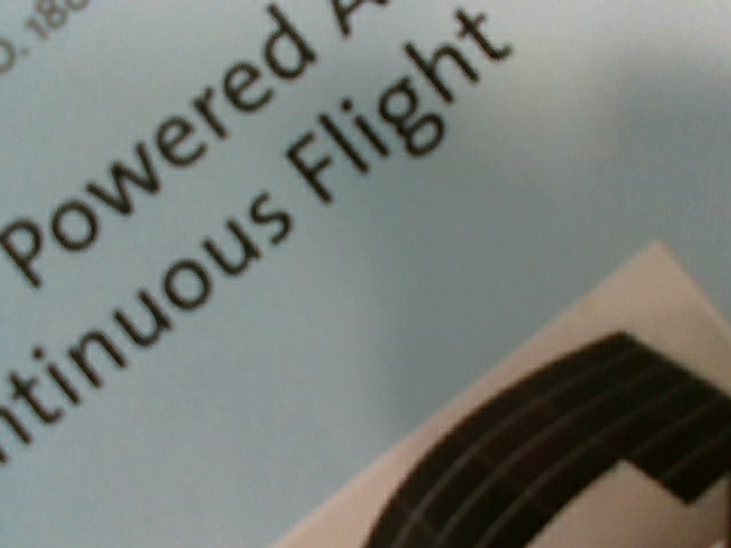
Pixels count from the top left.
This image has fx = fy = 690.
> Quick one: depth of point <141, 298>?
Options: 3.0 cm | 5.8 cm
5.8 cm
> Depth of point <345, 72> from the viewer?
Options: 2.9 cm | 1.5 cm | 5.8 cm
5.8 cm
> Estimate the distance that separates point <146, 289> and point <190, 94>.
Options: 2.7 cm | 1.7 cm | 6.9 cm | 4.3 cm
1.7 cm
> What's the camera's distance to point <146, 289>?
Options: 10.5 cm | 5.8 cm
5.8 cm
